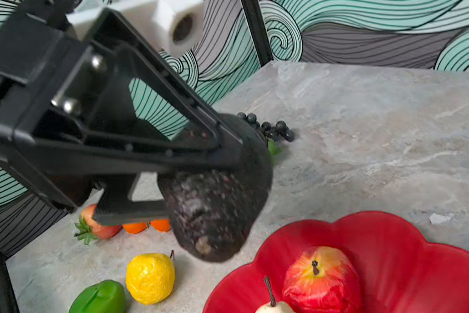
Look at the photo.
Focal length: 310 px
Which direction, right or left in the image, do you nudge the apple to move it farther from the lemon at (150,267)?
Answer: right
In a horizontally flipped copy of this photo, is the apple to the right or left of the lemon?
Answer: left
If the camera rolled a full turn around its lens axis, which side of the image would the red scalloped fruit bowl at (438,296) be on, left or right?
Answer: right
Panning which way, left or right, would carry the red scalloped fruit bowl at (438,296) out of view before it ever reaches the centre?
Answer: left
